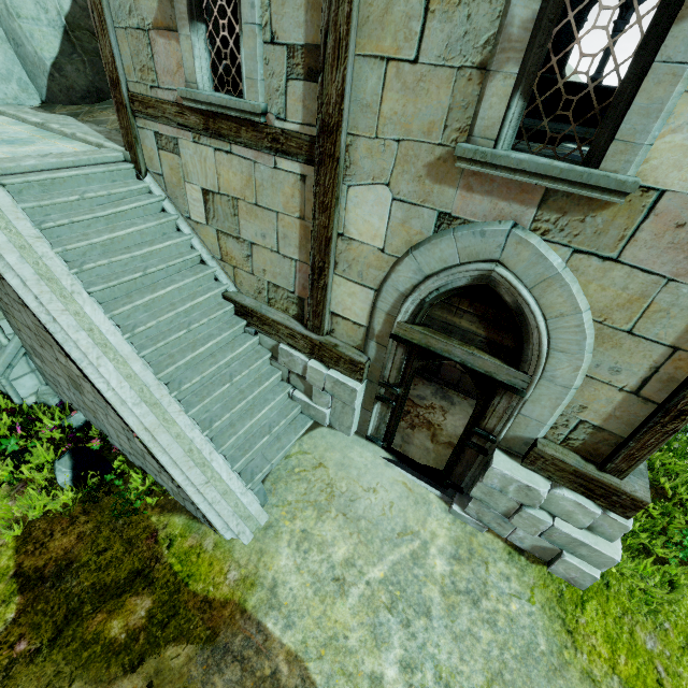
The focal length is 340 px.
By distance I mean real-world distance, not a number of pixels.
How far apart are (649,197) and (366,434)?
484cm

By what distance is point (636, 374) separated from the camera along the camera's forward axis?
347 cm

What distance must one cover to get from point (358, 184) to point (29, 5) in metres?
9.32

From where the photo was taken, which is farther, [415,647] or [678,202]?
[415,647]

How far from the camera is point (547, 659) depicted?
419 cm

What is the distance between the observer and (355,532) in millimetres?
5098

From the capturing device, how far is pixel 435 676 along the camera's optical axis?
397 centimetres

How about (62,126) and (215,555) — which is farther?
(62,126)

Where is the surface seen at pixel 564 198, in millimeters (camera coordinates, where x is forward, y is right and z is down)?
(3084, 1980, -1306)

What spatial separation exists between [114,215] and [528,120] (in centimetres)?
991

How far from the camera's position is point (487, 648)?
421cm

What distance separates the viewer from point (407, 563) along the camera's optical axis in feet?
15.9

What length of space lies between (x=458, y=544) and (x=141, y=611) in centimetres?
426

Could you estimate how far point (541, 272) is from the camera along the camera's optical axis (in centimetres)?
343

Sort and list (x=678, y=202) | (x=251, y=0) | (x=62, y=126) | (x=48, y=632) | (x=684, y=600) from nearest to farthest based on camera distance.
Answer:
(x=678, y=202) → (x=251, y=0) → (x=48, y=632) → (x=684, y=600) → (x=62, y=126)

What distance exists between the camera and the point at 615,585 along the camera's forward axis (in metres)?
4.81

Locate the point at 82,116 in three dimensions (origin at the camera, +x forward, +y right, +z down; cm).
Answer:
(765, -582, -506)

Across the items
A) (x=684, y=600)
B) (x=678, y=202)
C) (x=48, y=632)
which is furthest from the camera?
(x=684, y=600)

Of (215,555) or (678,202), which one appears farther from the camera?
(215,555)

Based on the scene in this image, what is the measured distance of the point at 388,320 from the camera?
4.73 m

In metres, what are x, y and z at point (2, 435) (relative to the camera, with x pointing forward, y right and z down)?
(5.58, -5.53, 1.49)

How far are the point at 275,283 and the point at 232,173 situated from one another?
169 cm

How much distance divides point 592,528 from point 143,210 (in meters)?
8.10
